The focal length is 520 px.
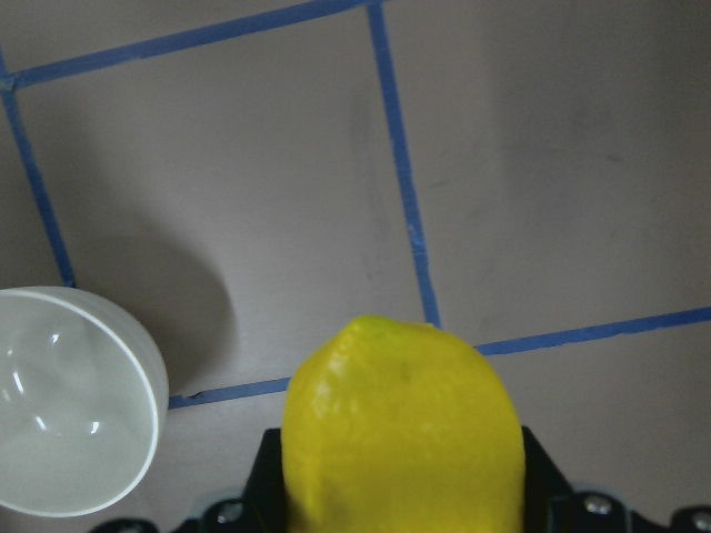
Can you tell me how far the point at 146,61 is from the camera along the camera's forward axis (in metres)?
0.323

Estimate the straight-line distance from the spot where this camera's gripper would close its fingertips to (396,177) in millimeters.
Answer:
207

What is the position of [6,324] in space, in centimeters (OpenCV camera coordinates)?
(-23.2, 3.9, 34.0)

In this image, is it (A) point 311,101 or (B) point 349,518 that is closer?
(B) point 349,518

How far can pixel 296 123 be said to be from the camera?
0.327 meters

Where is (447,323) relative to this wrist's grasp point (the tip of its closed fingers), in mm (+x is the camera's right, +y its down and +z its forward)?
(49, -18, 194)

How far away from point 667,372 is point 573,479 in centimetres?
10.2

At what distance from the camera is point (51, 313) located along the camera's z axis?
1.170 feet

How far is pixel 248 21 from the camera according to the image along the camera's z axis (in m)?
0.314

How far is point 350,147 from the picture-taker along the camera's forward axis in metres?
0.329

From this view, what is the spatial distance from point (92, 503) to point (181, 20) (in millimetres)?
309

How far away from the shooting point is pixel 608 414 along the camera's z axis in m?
0.365

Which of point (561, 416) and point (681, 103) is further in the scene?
point (561, 416)

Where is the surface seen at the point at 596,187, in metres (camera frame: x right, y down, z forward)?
(0.151, -0.050, 0.327)

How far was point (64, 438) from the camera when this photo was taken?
0.367m

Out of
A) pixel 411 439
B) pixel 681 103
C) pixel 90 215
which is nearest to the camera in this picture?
pixel 411 439

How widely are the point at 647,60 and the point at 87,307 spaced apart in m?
0.359

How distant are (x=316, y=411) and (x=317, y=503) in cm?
2.0

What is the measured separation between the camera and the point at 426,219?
33.7 centimetres

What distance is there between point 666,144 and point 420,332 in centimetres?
27.2

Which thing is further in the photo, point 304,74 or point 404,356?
point 304,74

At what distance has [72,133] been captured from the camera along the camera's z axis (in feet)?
1.103

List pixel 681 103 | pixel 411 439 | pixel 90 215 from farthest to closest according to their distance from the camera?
pixel 90 215 > pixel 681 103 > pixel 411 439

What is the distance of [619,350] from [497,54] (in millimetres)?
212

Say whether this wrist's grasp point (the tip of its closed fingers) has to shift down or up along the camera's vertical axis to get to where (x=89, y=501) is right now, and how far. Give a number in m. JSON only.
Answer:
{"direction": "down", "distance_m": 0.093}

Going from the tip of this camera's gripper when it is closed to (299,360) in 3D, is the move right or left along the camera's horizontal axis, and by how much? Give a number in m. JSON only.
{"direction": "left", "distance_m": 0.053}

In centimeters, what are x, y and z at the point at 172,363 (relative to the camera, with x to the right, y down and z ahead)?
(-13.4, 7.0, 37.4)
